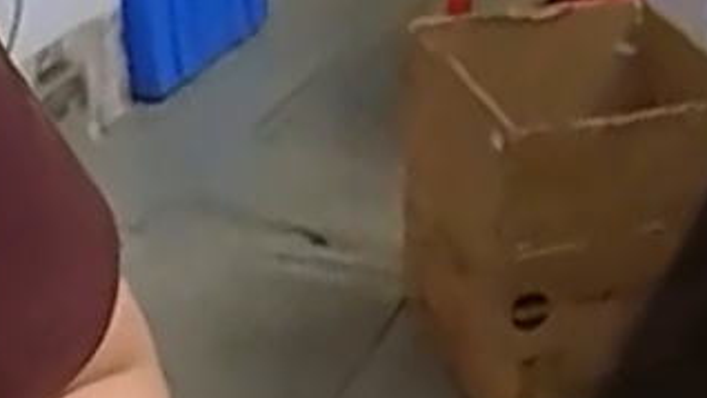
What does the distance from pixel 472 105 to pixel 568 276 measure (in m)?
0.217

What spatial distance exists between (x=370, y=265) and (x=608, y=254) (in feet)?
1.163

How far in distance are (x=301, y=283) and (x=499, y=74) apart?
0.493m

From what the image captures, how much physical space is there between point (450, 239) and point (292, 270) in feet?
1.222

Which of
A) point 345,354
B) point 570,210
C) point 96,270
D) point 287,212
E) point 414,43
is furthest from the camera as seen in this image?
point 287,212

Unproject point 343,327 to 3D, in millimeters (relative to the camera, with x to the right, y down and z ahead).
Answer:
(-12, 154, 1845)

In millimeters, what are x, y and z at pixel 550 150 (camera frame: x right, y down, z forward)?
(184, -46, 1435)

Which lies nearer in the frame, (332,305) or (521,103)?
(521,103)

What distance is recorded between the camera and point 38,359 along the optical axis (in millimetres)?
322

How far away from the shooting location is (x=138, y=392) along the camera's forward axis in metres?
0.359

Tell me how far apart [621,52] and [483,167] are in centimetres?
24.8

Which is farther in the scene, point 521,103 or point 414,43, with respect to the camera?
point 414,43

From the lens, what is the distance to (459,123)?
1.570 meters

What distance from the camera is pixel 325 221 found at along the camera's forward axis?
1946mm

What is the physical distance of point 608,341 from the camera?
5.206ft

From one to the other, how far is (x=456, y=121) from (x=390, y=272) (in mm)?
300

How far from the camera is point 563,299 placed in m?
1.621

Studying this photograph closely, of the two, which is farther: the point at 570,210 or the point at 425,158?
the point at 425,158

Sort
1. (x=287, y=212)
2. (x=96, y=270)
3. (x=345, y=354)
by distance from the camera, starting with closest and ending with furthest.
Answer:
(x=96, y=270) → (x=345, y=354) → (x=287, y=212)

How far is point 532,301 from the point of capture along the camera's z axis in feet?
4.915

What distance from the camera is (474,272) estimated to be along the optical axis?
155.2 centimetres

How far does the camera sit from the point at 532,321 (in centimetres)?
151.0

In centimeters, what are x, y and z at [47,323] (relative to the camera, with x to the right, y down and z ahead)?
(-6.3, 2.6, 32.5)
